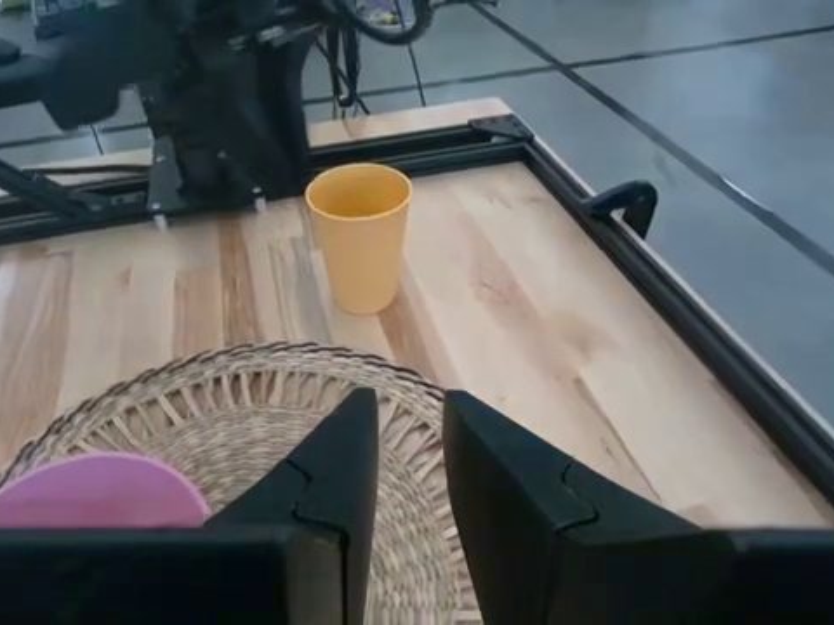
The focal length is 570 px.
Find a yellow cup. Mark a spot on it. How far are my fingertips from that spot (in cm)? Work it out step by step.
Where the fingertips would meet: at (409, 412), depth ≈ 10.9 cm
Yellow cup: at (357, 235), depth ≈ 41.8 cm
Forward = object depth − fingertip depth = 41.8 − 10.9 = 30.9 cm
Right of the fingertips ≈ -0.9 cm
Down from the fingertips ≈ -7.8 cm
Total distance = √(forward² + right² + down²) = √(30.9² + (-0.9)² + (-7.8)²) = 31.9 cm
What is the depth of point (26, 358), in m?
0.468
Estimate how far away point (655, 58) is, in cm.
312.9
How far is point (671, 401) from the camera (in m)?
0.399
